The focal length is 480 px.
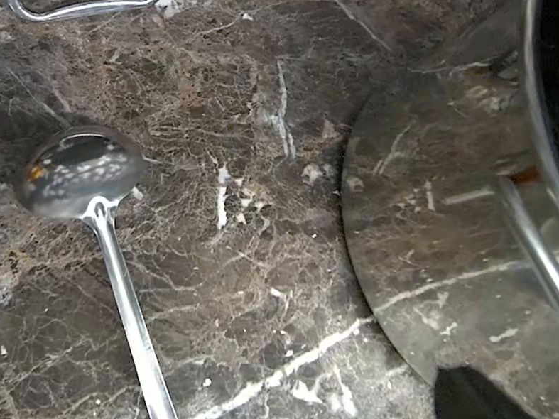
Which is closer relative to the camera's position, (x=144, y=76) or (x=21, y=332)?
(x=21, y=332)

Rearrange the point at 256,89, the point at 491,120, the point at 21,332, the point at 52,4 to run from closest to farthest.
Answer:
the point at 491,120, the point at 21,332, the point at 52,4, the point at 256,89

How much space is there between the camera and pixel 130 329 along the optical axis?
0.834 ft

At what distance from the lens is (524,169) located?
0.685ft

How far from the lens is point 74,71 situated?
0.289 m

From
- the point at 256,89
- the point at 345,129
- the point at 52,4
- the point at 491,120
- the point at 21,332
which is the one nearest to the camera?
the point at 491,120

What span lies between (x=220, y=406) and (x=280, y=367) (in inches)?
1.66

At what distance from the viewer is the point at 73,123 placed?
0.284m

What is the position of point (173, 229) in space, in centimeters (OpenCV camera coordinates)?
(-6.8, 1.1, 30.1)

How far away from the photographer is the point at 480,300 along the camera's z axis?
0.252 meters

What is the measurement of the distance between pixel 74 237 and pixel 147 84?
0.349 ft

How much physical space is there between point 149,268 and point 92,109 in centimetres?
10.2

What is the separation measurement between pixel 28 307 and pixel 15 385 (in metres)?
0.036

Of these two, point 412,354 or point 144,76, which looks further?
point 412,354

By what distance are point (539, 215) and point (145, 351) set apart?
0.187m

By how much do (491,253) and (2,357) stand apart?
0.806 ft

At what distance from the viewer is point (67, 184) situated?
0.239 meters

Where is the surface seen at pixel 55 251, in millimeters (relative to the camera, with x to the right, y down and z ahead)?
(-131, 22, 269)

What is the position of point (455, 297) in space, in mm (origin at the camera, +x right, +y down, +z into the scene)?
(84, 38, 267)

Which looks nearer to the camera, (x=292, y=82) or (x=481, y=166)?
(x=481, y=166)

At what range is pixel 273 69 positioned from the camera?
35.3cm

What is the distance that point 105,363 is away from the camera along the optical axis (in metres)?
0.273

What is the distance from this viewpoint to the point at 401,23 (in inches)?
16.30
